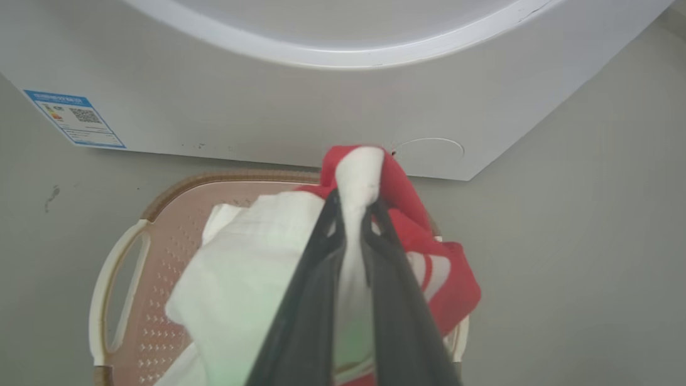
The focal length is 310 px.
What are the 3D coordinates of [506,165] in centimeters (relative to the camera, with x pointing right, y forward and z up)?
(32.6, 59.7, 5.4)

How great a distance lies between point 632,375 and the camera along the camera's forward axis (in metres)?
0.450

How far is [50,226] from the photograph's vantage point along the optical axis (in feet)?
1.411

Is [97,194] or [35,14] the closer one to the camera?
[35,14]

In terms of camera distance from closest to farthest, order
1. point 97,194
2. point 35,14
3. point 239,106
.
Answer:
point 35,14 < point 239,106 < point 97,194

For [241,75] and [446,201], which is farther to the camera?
[446,201]

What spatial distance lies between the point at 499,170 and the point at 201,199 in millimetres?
522

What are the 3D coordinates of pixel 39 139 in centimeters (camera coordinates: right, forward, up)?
(-45.9, 47.1, 8.2)

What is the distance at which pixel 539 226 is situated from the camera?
1.793 ft

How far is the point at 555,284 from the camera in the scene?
0.501 metres

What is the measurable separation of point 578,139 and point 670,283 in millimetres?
331

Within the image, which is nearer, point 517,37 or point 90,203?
point 517,37

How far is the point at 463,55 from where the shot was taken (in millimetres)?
288

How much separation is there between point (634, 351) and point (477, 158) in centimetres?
41.0

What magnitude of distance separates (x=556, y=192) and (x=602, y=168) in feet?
0.529

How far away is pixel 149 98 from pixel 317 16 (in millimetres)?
217

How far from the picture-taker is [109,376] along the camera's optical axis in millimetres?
253

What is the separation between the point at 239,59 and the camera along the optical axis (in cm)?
30.1

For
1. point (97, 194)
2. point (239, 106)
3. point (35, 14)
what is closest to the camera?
point (35, 14)

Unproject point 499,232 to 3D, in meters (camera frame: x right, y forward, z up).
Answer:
(0.273, 0.528, -0.070)

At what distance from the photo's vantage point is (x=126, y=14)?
25.7cm

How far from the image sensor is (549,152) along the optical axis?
632 millimetres

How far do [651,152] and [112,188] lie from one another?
111.1 cm
